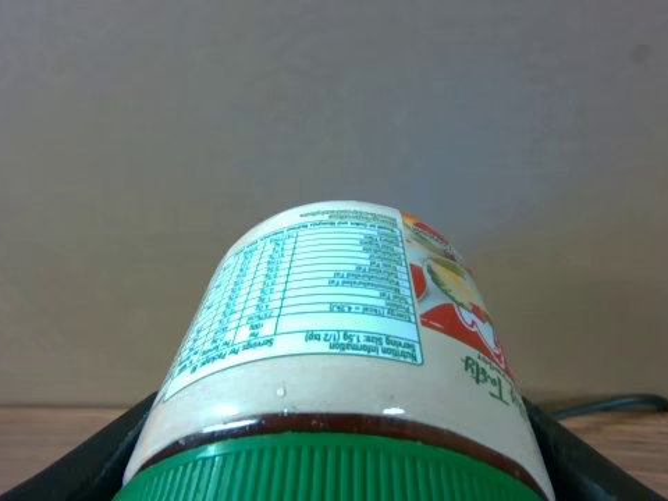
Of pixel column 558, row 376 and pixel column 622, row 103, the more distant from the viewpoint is pixel column 558, row 376.
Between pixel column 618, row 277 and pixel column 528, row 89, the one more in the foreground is pixel column 528, row 89.
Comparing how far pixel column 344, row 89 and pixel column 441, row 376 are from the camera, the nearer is pixel column 441, row 376.
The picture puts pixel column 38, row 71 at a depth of 9.0 inches.
